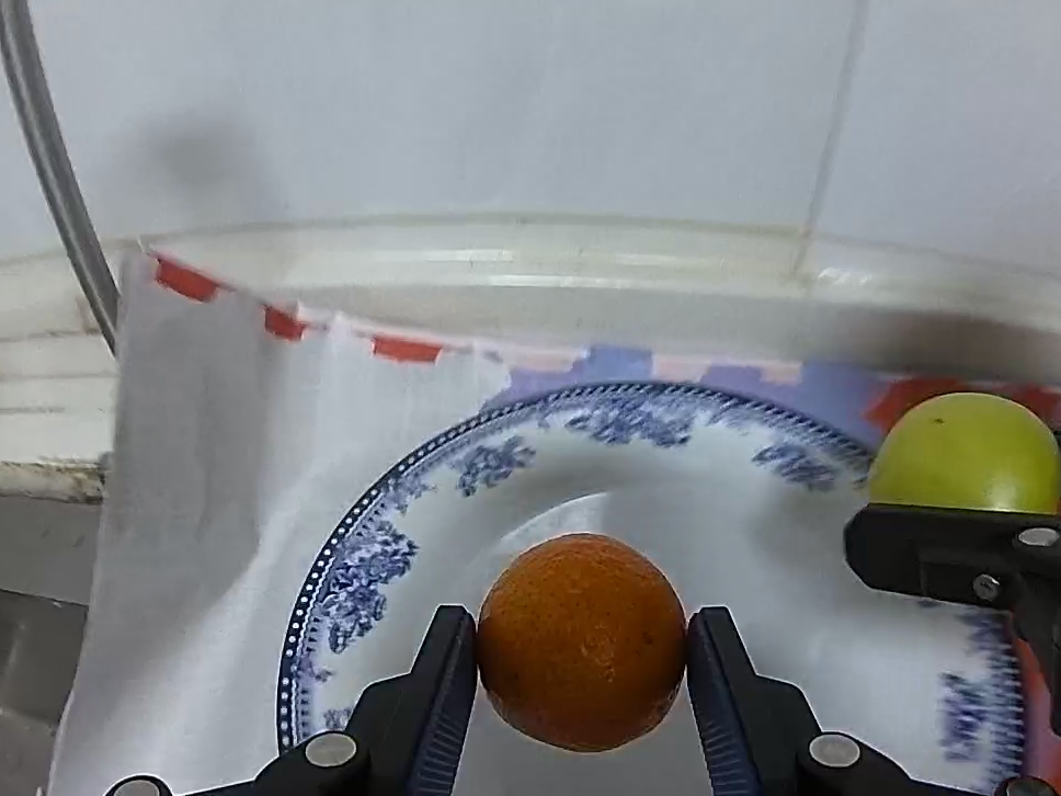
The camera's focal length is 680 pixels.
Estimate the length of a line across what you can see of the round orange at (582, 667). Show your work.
Physical size ≈ 4.1 cm
Edges: (582, 531), (582, 752)
Apparent size = 752 - 531 = 221 px
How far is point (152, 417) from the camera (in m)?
0.158
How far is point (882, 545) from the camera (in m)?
0.125
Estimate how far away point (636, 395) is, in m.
0.247
